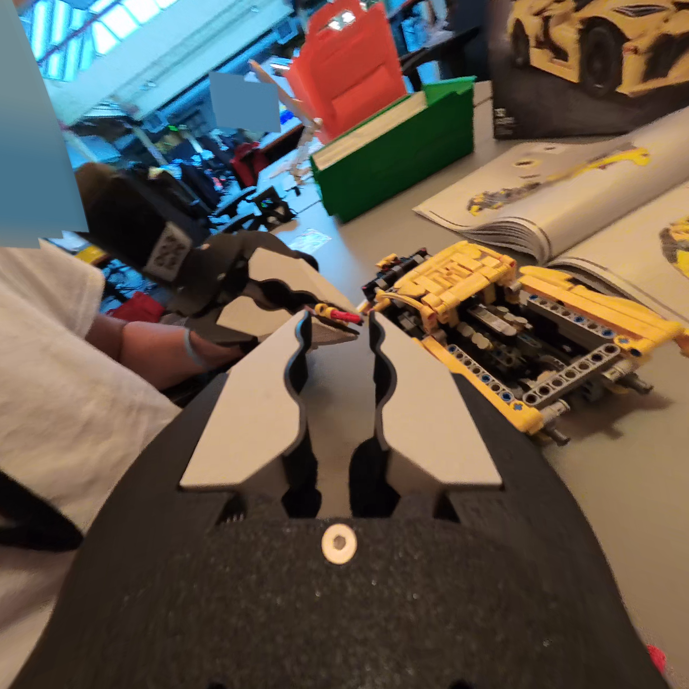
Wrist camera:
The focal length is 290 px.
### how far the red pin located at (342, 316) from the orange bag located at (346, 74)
About 1025 mm

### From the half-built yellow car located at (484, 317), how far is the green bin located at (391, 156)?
About 419 mm

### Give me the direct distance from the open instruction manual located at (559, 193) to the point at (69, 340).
About 450 mm

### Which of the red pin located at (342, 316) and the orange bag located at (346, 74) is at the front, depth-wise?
The red pin

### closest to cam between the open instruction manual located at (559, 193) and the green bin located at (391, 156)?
The open instruction manual

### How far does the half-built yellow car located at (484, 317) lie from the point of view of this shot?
About 196 mm

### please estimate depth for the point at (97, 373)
About 254 mm

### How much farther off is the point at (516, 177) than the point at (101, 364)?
About 125 mm

